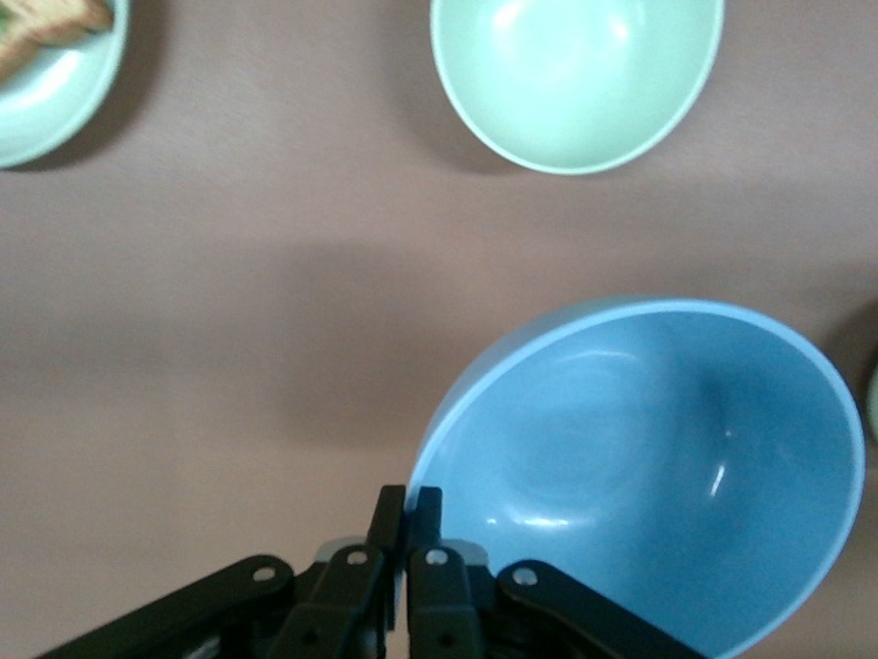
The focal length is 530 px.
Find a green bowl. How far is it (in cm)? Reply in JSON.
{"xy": [568, 85], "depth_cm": 28.9}
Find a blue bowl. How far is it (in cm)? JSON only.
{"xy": [663, 449], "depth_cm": 19.7}
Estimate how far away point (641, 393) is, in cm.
19.0
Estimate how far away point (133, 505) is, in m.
0.378
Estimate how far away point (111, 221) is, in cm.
31.8
